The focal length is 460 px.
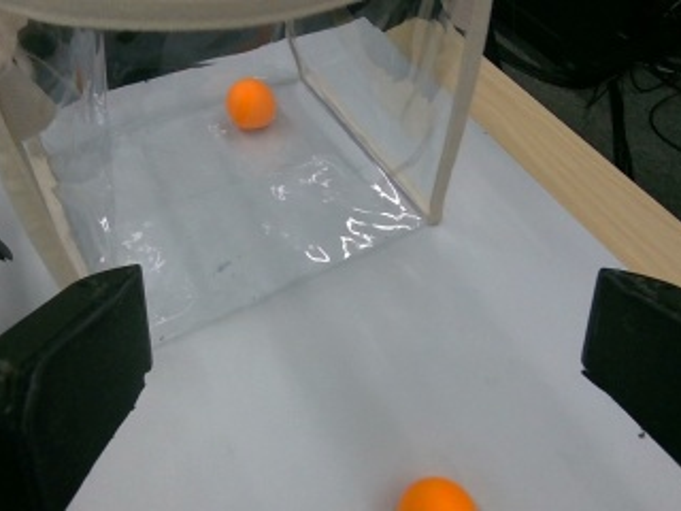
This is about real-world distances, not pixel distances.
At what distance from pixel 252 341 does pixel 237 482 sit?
82 millimetres

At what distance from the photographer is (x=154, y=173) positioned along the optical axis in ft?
1.20

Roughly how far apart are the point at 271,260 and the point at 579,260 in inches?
8.83

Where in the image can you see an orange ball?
(435,497)

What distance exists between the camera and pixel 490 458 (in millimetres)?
264

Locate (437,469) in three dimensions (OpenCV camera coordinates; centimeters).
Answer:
(5.4, 11.9, 25.9)

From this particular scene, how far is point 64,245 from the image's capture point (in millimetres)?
205

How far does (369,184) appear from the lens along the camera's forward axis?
0.37 meters

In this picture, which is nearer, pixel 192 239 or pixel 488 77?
pixel 192 239

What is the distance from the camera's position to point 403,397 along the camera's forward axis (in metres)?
0.28

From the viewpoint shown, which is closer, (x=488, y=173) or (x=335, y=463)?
(x=335, y=463)

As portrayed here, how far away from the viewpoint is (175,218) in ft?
1.13

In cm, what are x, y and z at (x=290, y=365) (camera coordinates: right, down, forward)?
(-3.1, 6.8, 28.7)

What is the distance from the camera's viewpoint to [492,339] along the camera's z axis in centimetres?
30.4

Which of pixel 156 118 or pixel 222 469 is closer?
pixel 222 469

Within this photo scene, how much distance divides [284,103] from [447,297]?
23.2 centimetres

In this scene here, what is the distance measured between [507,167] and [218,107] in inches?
10.14

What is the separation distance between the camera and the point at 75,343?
0.204 feet
